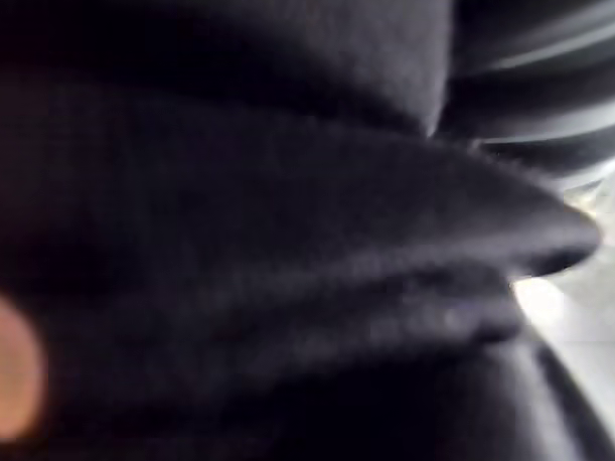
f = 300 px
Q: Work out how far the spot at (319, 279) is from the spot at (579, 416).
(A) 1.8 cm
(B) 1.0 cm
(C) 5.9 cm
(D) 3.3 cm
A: (C)
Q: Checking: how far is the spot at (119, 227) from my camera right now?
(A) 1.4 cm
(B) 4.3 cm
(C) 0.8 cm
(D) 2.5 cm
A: (B)
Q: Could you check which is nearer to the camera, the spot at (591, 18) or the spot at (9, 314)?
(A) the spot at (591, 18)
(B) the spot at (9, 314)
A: (B)
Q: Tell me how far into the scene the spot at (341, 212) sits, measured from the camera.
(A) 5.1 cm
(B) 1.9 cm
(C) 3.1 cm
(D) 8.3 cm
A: (A)
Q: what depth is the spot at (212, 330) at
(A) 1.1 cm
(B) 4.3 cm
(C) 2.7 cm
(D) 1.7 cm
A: (B)
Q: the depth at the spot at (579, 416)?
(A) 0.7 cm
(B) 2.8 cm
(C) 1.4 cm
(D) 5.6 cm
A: (D)
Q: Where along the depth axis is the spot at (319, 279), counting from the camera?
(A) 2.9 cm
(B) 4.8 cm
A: (B)
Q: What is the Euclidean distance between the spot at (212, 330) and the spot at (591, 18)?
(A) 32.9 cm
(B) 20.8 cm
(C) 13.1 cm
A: (C)
